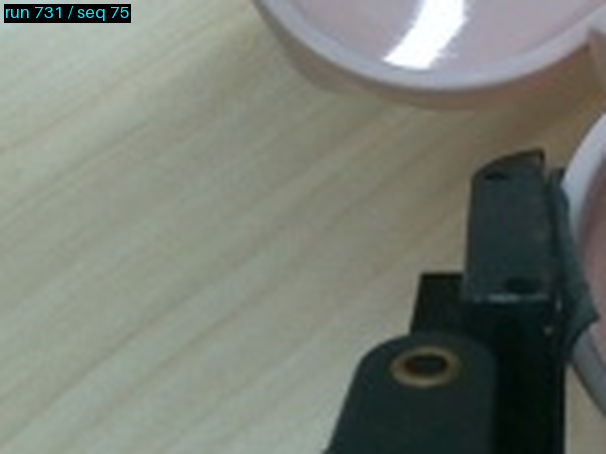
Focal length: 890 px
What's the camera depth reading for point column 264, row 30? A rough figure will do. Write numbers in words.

Twenty-seven centimetres.

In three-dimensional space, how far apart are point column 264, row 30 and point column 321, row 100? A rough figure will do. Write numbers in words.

Three centimetres.

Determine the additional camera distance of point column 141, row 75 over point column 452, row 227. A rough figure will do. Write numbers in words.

Four centimetres.

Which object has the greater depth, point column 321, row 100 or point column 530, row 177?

Point column 321, row 100.

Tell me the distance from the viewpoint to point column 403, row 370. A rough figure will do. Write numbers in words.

Seven centimetres.

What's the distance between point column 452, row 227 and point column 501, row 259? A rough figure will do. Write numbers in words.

Fifteen centimetres.

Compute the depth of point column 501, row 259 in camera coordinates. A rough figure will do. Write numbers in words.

Eight centimetres.

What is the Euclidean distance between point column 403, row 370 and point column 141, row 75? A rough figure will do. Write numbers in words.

Twenty-two centimetres.

